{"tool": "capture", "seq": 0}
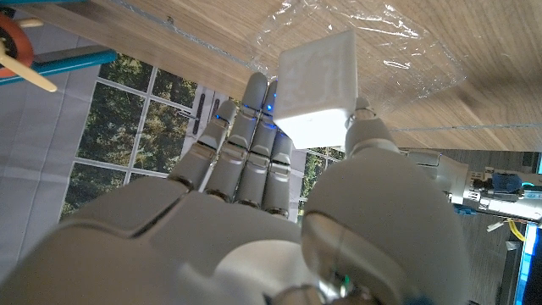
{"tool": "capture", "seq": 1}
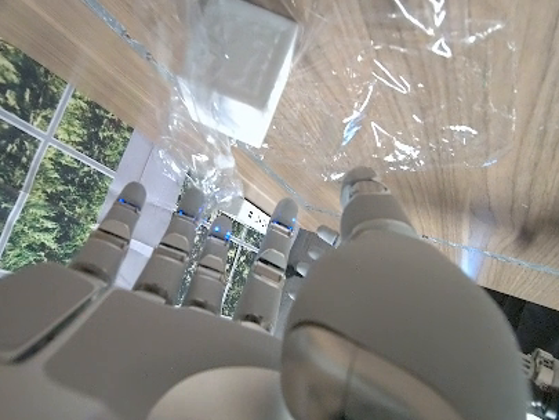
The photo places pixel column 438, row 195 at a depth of 0.32 m.
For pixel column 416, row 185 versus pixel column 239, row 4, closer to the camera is pixel column 239, row 4.
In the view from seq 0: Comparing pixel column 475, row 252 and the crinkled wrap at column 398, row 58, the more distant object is pixel column 475, row 252.
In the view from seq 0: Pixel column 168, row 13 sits 0.30 m from the camera.
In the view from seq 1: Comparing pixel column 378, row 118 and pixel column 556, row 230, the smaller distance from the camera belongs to pixel column 378, row 118.
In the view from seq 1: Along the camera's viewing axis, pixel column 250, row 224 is 0.76 m out.
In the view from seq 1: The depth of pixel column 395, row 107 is 0.22 m.
